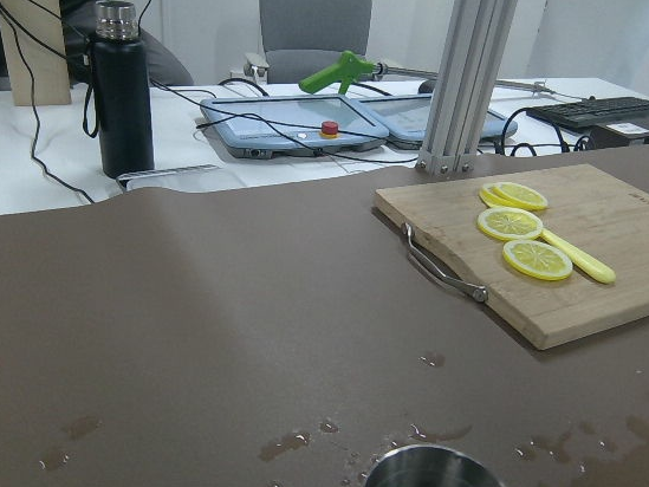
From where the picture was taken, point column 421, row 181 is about sixty-three centimetres away.
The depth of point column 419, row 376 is thirty-six centimetres.
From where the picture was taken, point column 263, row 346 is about thirty-seven centimetres away.
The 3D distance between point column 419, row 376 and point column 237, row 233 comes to twenty-one centimetres.
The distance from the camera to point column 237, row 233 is forty-nine centimetres.
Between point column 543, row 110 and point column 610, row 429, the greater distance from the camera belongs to point column 543, row 110.
